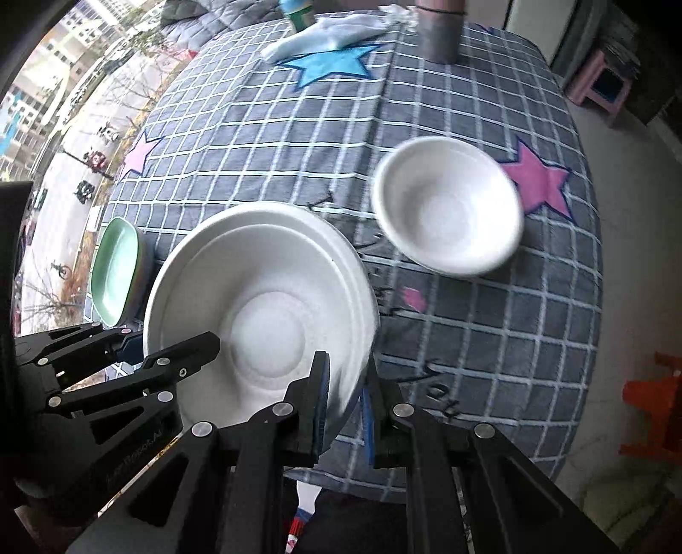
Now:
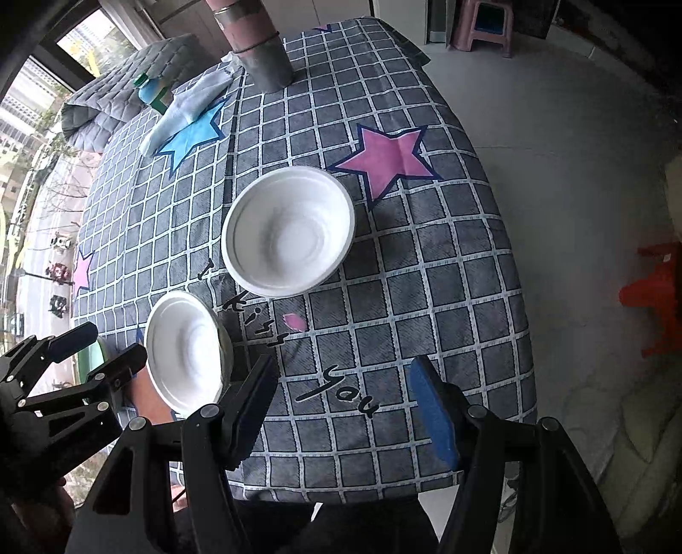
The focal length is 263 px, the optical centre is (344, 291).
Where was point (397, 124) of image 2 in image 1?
[550, 155]
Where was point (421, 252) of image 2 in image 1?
[547, 281]
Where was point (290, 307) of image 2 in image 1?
[414, 281]
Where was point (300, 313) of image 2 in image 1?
[423, 293]
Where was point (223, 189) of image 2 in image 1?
[367, 128]
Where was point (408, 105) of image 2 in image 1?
[560, 143]
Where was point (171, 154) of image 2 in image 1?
[301, 70]
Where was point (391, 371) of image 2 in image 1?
[486, 383]
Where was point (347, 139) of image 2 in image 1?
[504, 144]
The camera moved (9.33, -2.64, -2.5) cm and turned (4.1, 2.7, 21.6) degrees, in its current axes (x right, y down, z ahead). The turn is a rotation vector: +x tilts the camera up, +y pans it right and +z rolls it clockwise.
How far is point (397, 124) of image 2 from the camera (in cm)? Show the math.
Match in image 1: (550, 155)
Lens distortion: too large to triangulate
Estimated depth ≈ 24.4 cm
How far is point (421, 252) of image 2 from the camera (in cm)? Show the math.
Match in image 1: (547, 281)
Lens distortion: too large to triangulate
Estimated depth ≈ 22.3 cm
